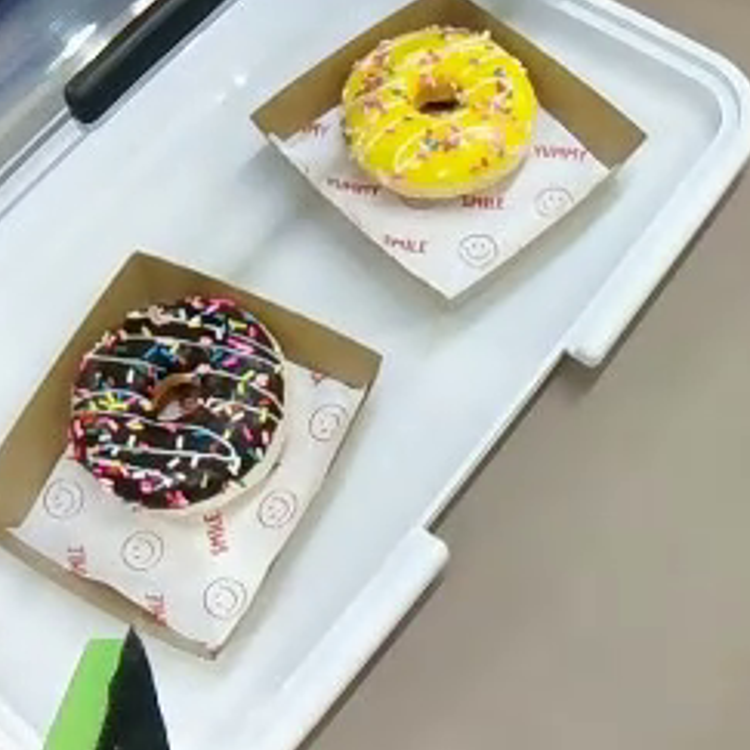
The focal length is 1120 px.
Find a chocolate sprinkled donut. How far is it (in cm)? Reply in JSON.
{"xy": [177, 405], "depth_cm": 44.6}
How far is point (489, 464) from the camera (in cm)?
47.0
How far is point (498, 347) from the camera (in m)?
0.487
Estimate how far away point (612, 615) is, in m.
0.437
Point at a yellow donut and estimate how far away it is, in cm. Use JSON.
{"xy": [436, 103], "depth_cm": 54.4}
